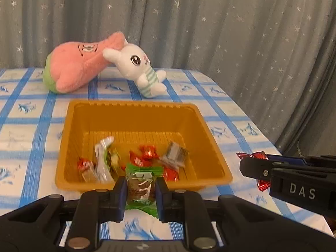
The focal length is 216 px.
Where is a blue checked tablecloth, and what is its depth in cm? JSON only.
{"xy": [3, 148], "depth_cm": 37.5}
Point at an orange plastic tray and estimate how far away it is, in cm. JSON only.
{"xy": [135, 115], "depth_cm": 45.2}
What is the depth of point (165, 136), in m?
0.47
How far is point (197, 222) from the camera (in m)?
0.07
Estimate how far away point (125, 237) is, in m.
0.29
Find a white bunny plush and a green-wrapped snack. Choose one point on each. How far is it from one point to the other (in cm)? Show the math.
White bunny plush: at (139, 69), depth: about 53.4 cm
Green-wrapped snack: at (142, 187), depth: about 14.9 cm
Gap in the image plane: about 19.3 cm
Depth gap = 53.4 - 14.9 = 38.5 cm
Straight-line distance = sqrt(gap in the image plane^2 + depth gap^2) = sqrt(19.3^2 + 38.5^2) = 43.1 cm
